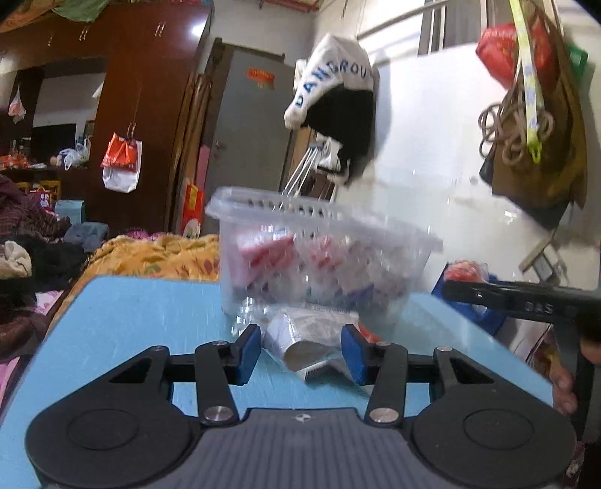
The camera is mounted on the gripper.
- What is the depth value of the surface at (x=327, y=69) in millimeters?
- Around 1054 mm.
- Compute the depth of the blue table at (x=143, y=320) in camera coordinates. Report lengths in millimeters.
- The camera is 256 mm from the blue table at (x=143, y=320).
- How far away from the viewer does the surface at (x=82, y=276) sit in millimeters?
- It's roughly 807 mm from the lens.
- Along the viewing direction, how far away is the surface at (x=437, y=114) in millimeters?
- 903 mm.
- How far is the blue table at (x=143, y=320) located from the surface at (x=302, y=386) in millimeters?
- Around 176 mm, point to point.
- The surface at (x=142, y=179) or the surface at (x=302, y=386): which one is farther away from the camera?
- That's the surface at (x=142, y=179).
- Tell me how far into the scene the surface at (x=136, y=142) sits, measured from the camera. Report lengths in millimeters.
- I'd say 1792 mm.
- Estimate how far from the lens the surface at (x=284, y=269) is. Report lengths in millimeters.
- Around 283 mm.
